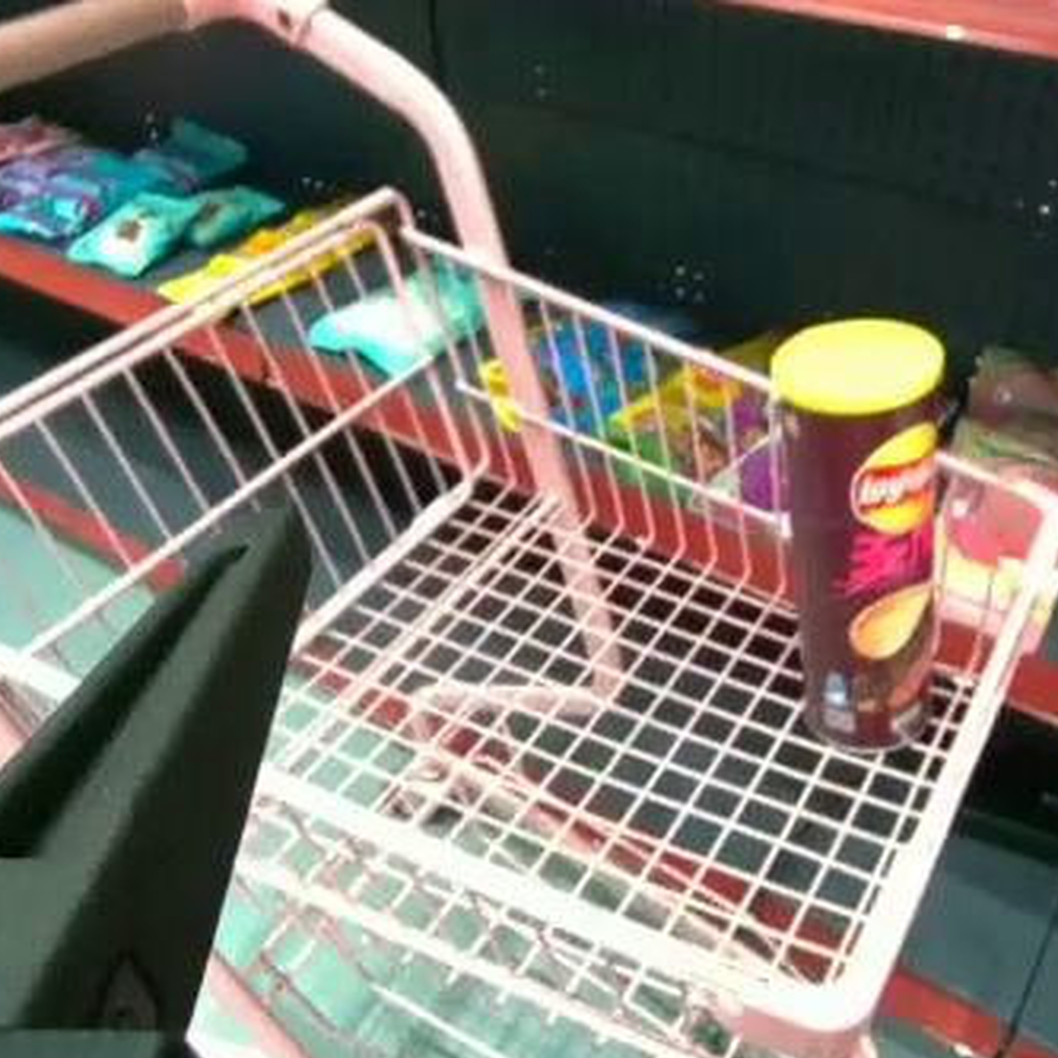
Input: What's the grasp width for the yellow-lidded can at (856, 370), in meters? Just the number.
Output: 0.060
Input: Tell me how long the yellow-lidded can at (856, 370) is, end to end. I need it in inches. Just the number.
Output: 8.2
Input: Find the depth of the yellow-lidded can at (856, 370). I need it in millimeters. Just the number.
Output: 420
